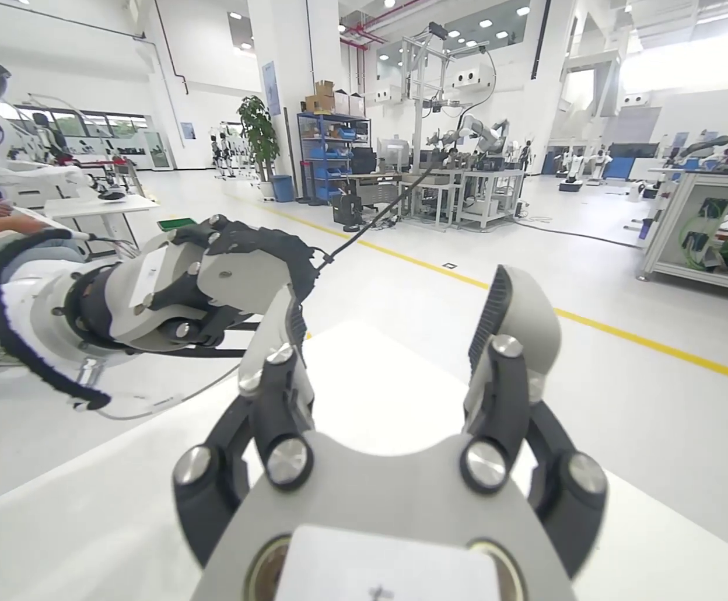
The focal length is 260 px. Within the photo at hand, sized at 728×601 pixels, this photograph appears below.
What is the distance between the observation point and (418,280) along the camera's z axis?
7.532 feet

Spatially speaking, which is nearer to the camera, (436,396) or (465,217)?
(436,396)

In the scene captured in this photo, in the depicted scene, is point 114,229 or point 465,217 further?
point 465,217

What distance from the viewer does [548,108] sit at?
14.005 feet

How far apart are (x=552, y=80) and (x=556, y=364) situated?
5617 millimetres

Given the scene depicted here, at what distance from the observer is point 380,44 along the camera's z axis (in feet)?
17.651

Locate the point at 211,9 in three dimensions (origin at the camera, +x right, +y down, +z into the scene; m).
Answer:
(-2.911, -5.616, 4.818)

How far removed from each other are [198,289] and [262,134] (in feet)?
18.301

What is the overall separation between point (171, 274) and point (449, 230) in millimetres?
3775

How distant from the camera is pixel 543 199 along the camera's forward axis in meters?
4.768

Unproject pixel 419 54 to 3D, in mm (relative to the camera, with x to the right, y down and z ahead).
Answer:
(739, -3285, 3129)

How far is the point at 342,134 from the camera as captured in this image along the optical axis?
450.0cm

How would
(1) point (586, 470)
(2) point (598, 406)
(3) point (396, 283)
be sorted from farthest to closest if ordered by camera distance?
(3) point (396, 283) → (2) point (598, 406) → (1) point (586, 470)

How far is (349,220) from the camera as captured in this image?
3.729m

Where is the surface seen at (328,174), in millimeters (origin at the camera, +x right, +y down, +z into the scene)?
(-618, -2269, 4521)

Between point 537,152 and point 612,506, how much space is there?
21.203ft

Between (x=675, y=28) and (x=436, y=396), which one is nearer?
(x=436, y=396)

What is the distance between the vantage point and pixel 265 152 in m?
4.691

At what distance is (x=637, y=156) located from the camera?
4.299m

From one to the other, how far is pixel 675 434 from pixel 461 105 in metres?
4.552

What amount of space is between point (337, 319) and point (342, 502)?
1.791m

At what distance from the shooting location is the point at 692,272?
183.4cm

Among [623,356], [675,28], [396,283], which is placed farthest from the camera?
[675,28]
